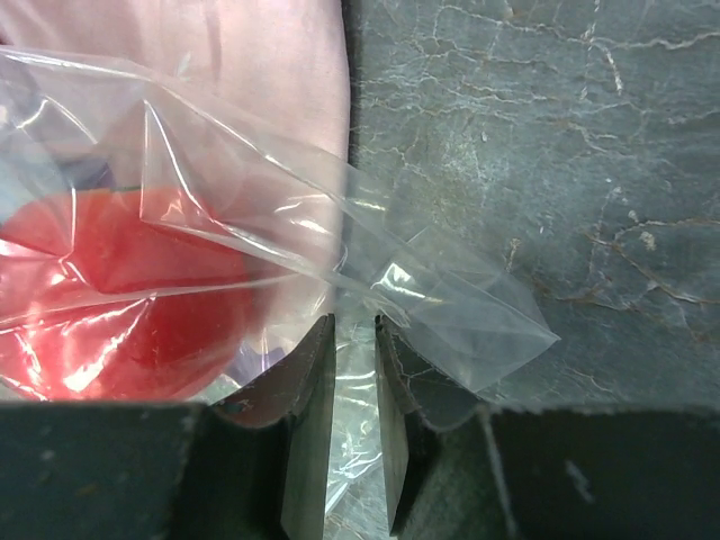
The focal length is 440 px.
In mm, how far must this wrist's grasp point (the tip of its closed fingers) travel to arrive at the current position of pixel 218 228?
62

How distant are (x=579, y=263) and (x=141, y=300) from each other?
0.428 ft

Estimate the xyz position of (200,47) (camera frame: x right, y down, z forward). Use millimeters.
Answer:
(-54, -75, 147)

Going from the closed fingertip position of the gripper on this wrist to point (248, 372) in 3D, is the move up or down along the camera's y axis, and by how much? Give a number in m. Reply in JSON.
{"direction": "down", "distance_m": 0.026}

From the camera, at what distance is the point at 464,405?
76mm

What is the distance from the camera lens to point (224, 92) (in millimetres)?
152

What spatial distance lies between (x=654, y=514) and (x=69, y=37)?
229mm

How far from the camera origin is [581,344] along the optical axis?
0.121 m

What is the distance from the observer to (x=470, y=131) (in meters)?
0.124

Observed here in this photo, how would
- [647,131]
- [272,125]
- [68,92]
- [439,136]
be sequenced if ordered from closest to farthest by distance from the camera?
1. [647,131]
2. [439,136]
3. [272,125]
4. [68,92]

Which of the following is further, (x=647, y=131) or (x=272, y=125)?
(x=272, y=125)

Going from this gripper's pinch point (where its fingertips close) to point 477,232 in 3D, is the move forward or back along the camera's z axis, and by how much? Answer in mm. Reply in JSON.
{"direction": "back", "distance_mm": 20}

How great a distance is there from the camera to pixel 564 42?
4.26 inches

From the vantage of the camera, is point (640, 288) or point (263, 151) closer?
point (640, 288)

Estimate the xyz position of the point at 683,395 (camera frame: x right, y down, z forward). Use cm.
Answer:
(8.2, 3.2, 11.0)

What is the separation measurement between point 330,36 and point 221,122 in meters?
0.053

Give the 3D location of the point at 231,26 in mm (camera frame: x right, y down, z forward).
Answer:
(-40, -77, 136)

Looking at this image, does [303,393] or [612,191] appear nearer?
[303,393]

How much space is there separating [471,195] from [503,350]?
0.156 feet

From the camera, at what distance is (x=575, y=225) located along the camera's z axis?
0.379 feet

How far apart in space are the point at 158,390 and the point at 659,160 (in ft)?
0.499

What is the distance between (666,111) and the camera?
0.101 meters

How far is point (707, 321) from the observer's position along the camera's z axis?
0.344 feet

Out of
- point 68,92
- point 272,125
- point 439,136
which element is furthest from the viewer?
point 68,92

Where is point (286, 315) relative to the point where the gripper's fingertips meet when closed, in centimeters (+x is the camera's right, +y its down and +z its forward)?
(-2.6, 0.0, 1.8)

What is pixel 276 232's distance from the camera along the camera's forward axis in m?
0.158

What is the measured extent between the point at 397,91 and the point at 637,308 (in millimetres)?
90
